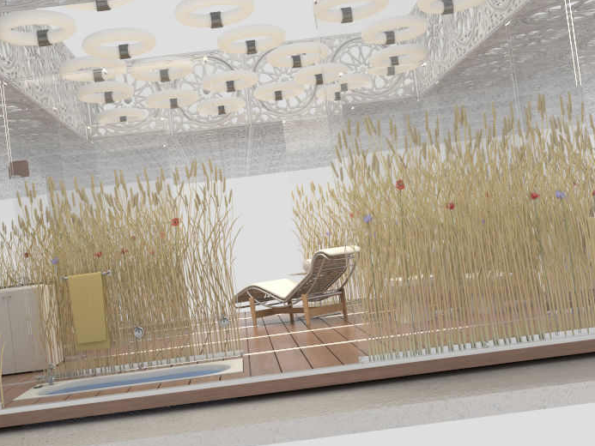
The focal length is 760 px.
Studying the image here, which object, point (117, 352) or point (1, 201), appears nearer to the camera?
point (117, 352)

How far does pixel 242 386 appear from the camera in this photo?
17.2 ft

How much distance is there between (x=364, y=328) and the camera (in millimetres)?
5321

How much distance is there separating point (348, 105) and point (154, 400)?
2.46m

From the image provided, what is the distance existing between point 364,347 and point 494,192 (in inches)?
55.8

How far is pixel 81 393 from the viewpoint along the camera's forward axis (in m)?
5.45

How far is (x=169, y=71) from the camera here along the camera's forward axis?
6541 millimetres

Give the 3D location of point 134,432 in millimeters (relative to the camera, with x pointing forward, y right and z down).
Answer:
(4698, -1020, 1314)

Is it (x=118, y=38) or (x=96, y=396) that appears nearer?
(x=96, y=396)

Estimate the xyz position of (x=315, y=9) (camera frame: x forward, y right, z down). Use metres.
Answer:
(5.39, 0.12, -1.50)

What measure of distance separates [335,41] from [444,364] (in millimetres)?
2385

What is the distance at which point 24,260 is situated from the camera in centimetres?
638

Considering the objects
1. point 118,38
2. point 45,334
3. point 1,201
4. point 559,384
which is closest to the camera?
point 559,384

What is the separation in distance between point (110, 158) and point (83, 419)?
2.28 m

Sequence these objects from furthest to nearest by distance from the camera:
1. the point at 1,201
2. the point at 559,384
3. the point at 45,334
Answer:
the point at 1,201, the point at 45,334, the point at 559,384

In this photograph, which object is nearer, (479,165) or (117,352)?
(479,165)

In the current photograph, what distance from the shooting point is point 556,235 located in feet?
17.9

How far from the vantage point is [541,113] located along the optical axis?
5.48m

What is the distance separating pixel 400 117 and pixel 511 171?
0.87 m

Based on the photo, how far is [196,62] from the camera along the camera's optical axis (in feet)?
21.5

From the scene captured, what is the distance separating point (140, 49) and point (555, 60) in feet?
13.1

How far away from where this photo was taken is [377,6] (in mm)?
5426

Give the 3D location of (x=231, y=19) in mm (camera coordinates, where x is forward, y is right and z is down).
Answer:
(6994, -609, -1873)
